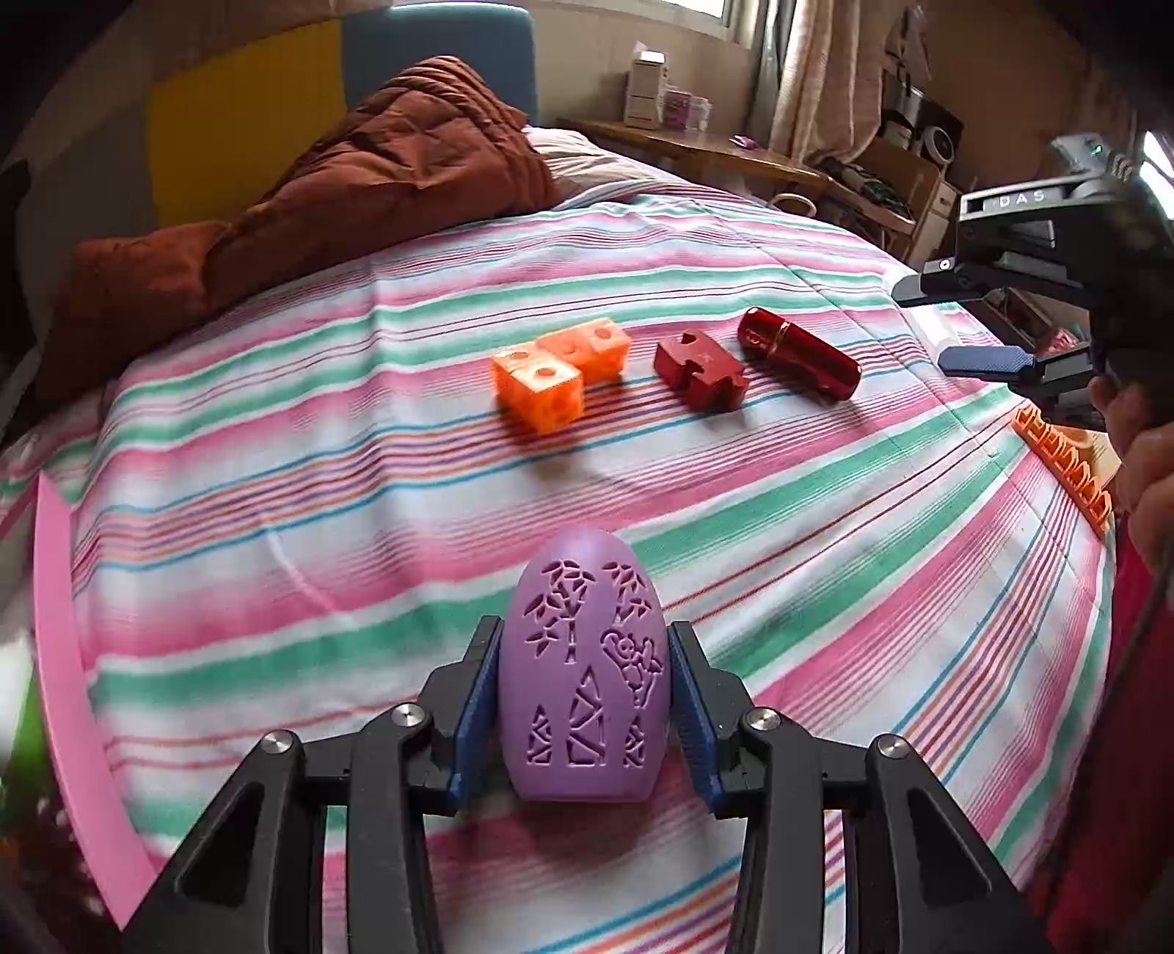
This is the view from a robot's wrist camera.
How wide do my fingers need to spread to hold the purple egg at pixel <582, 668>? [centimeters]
3.9 cm
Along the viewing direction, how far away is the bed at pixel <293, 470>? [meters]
0.147 m
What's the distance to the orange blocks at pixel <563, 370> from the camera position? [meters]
0.159 m
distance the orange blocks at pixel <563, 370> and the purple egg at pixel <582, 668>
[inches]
4.3 in
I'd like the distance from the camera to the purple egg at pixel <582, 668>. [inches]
3.6 in
